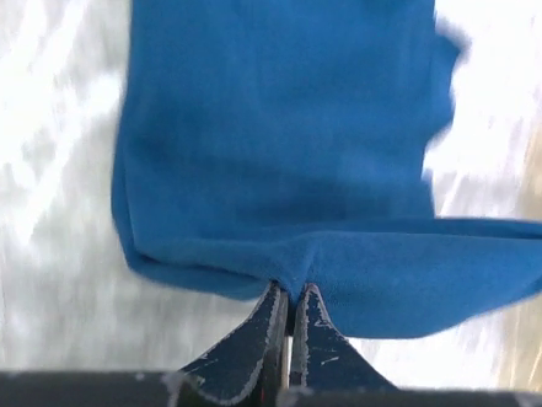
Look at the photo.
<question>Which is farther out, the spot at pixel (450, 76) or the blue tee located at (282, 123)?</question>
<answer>The spot at pixel (450, 76)</answer>
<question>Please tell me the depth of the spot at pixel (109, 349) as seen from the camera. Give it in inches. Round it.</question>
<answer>10 in</answer>
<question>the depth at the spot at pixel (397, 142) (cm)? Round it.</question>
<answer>35 cm</answer>
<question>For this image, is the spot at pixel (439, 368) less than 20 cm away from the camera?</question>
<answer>No</answer>
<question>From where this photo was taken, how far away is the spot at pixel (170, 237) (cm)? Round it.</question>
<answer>25 cm</answer>
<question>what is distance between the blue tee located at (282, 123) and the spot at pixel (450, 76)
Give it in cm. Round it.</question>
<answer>17 cm</answer>
